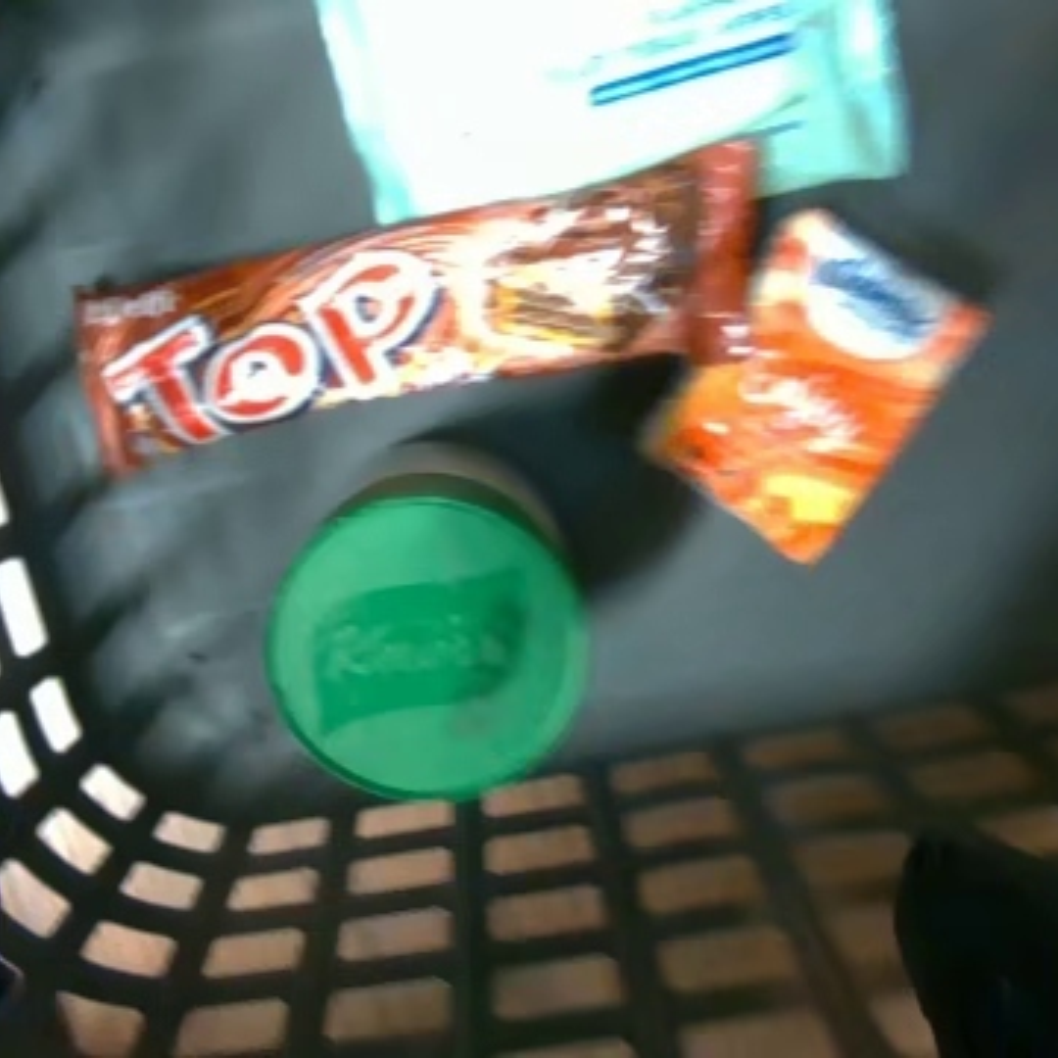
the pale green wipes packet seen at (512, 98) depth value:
22.7 centimeters
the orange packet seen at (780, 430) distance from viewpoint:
23.4 centimeters
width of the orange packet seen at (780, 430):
4.7 centimeters
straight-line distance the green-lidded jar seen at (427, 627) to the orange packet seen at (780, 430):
10.6 centimeters
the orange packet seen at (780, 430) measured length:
6.9 centimeters
